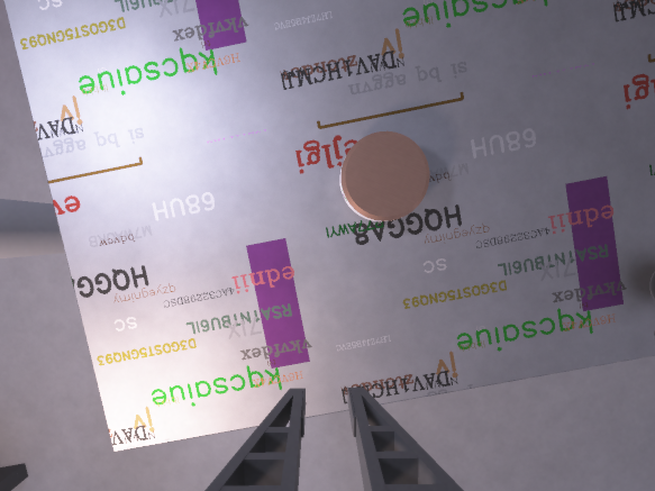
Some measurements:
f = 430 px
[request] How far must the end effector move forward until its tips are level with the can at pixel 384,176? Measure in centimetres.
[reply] 28.7 centimetres
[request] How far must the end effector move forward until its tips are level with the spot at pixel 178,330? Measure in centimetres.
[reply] 31.8 centimetres
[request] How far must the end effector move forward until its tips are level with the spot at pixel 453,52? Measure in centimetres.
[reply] 32.6 centimetres
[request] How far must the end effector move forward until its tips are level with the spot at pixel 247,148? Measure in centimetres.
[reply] 32.5 centimetres
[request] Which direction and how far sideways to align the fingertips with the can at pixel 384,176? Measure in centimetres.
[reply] 6.1 centimetres to the right
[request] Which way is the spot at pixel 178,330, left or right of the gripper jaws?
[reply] left
